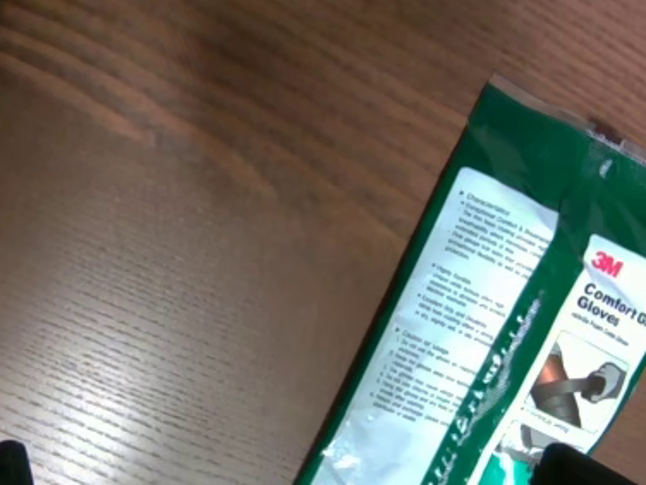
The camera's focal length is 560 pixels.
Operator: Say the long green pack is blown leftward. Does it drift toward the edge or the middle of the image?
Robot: The middle.
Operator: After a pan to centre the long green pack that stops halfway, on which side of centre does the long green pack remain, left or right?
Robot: Right.
